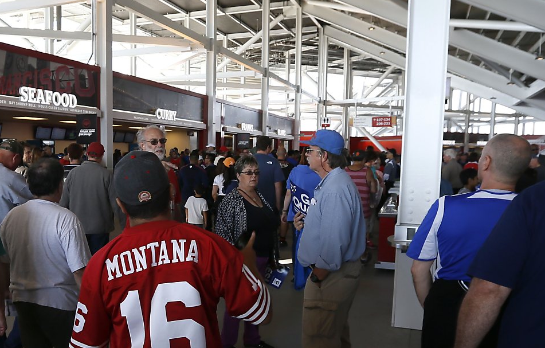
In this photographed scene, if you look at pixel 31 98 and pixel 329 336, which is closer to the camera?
pixel 329 336

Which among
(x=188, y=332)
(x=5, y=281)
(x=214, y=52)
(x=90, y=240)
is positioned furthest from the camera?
(x=214, y=52)

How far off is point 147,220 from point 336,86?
4554cm

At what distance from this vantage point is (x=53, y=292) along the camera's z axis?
103 inches

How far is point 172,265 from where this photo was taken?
4.86 ft

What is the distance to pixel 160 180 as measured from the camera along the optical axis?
158 cm

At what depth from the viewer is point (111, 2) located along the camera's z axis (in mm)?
12750

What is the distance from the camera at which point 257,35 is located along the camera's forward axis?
80.8 ft

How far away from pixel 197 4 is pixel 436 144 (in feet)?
75.4

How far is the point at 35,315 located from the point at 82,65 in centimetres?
1058

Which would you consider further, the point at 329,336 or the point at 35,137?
the point at 35,137

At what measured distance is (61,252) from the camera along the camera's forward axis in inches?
102

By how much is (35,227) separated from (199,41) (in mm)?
16187

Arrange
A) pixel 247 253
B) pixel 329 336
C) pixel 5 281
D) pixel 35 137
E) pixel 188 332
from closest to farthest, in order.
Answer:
pixel 188 332, pixel 5 281, pixel 329 336, pixel 247 253, pixel 35 137

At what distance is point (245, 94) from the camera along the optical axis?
43.7 metres

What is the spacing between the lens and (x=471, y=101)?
4092cm

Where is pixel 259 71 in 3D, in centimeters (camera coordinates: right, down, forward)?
(-83, -478, 2371)

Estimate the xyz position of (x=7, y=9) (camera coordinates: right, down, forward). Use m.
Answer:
(-7.52, -4.69, 12.90)

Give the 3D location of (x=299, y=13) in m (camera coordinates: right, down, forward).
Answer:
(1.06, -8.17, 26.46)

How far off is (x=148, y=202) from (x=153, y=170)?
0.36 feet

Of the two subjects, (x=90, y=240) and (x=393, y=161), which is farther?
(x=393, y=161)

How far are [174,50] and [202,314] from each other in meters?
25.5

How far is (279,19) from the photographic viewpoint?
1054 inches
